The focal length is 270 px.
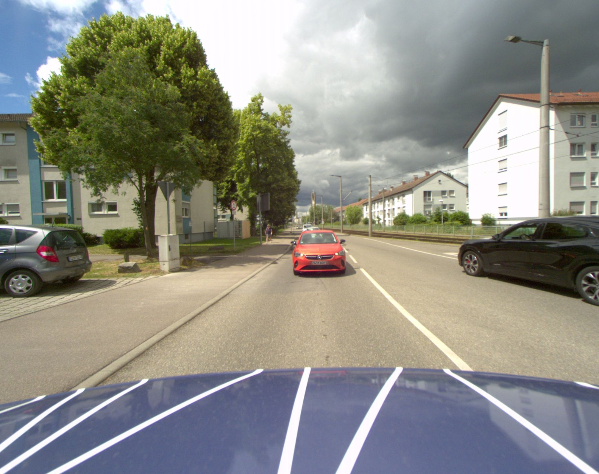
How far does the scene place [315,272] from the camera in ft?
26.7

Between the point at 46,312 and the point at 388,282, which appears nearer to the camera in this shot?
the point at 46,312

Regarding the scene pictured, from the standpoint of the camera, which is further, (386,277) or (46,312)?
(386,277)

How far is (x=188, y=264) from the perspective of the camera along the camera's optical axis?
10.4m

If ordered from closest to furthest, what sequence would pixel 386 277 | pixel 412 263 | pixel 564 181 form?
pixel 386 277 → pixel 412 263 → pixel 564 181

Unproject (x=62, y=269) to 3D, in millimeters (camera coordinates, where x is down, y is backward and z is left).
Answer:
(752, -6637, 5575)

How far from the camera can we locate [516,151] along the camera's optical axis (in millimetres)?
28478

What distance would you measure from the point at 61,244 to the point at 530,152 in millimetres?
36698

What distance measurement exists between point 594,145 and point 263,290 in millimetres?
34398

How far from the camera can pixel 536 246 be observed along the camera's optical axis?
571 cm

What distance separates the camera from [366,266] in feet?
35.2

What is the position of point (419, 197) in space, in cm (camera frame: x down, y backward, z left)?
(-792, -5314, -2415)

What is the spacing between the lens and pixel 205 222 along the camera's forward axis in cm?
2735

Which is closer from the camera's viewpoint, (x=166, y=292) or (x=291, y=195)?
(x=166, y=292)

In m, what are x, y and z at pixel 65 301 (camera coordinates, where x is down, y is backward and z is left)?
(1.46, -6.39, 5.31)

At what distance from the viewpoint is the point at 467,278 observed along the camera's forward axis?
25.3 ft

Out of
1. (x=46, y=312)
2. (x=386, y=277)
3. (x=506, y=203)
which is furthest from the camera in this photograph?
(x=506, y=203)

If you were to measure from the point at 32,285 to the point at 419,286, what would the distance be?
357 inches

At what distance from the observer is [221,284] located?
8.16 metres

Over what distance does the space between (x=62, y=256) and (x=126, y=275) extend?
2082mm

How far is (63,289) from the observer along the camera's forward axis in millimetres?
7549

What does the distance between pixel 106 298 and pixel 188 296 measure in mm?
1779

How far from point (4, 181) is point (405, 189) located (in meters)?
57.4
